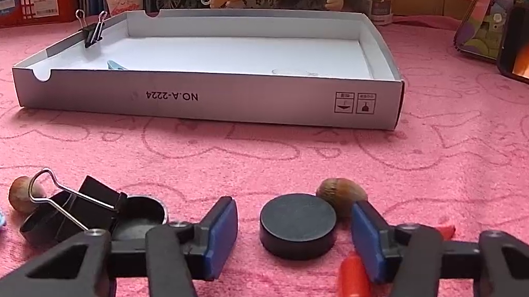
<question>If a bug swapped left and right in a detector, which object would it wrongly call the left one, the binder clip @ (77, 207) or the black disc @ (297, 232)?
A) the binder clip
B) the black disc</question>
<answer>B</answer>
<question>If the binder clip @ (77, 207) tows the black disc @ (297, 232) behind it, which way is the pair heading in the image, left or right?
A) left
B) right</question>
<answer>A</answer>
